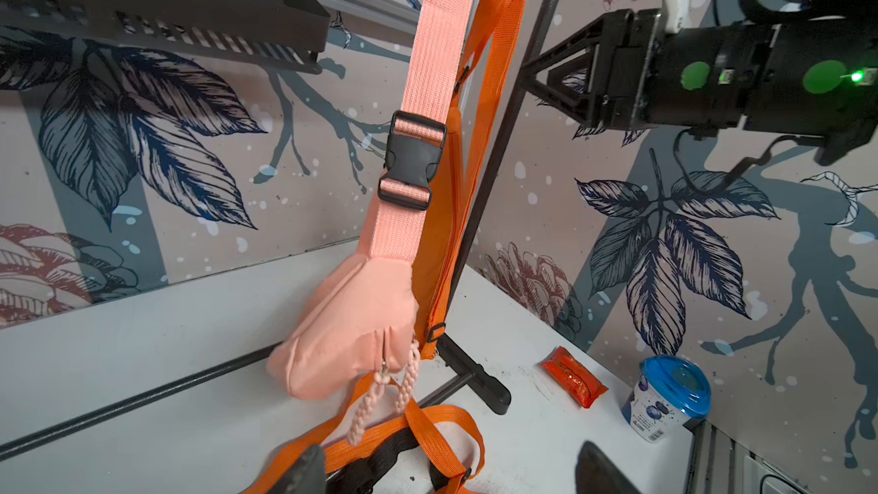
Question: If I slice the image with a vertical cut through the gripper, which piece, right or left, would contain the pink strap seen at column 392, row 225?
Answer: left

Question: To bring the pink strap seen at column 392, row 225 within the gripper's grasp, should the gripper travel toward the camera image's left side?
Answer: yes

